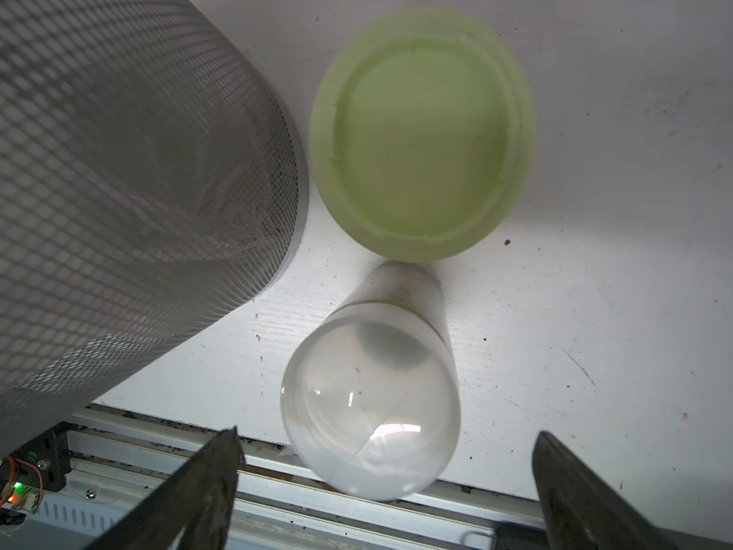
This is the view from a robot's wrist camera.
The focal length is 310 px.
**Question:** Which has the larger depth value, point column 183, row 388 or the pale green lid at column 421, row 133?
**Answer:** Point column 183, row 388

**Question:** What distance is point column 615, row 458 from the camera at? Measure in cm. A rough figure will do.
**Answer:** 22 centimeters

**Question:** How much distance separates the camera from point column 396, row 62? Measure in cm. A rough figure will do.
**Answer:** 11 centimeters

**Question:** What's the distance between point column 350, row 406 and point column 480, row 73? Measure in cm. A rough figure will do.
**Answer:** 12 centimeters

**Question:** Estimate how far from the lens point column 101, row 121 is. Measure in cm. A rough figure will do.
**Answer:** 9 centimeters

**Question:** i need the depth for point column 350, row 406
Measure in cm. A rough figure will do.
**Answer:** 11 centimeters

